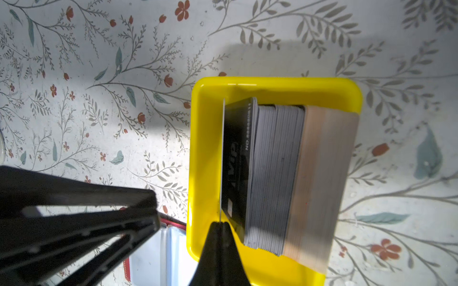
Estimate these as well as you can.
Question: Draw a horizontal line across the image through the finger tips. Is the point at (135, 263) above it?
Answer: No.

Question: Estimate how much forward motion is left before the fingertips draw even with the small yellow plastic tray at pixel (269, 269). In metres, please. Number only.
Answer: 0.005

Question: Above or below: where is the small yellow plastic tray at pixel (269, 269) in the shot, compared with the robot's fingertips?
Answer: Below.

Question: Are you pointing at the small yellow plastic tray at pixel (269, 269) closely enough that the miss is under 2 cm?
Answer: No.

